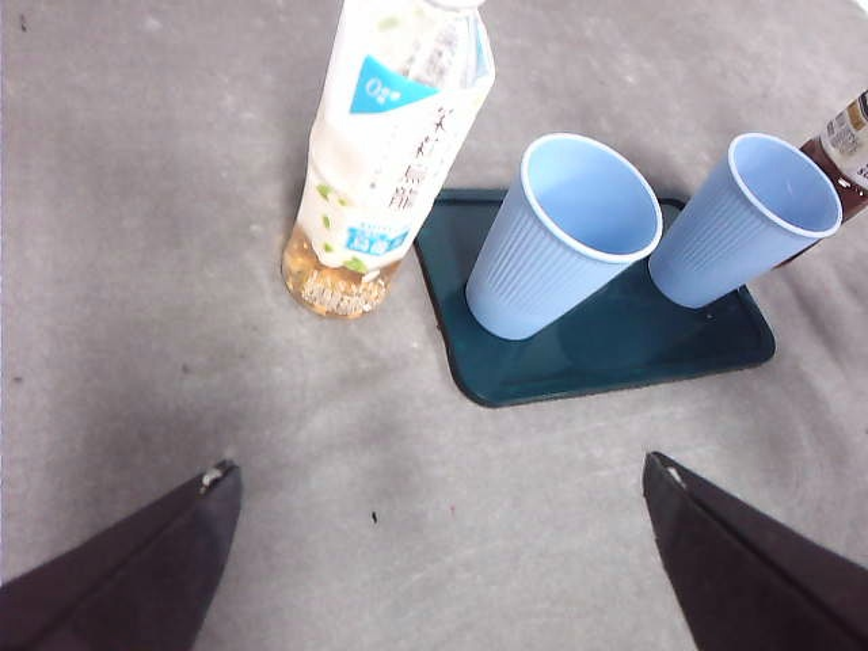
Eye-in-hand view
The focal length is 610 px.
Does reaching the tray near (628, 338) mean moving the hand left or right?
right
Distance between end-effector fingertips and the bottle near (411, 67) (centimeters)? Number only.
17.2
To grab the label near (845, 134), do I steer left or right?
right
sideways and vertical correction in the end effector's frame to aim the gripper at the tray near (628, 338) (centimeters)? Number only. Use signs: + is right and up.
12.6, -8.5
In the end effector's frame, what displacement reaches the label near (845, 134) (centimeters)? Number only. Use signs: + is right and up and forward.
27.6, 4.6, 34.0
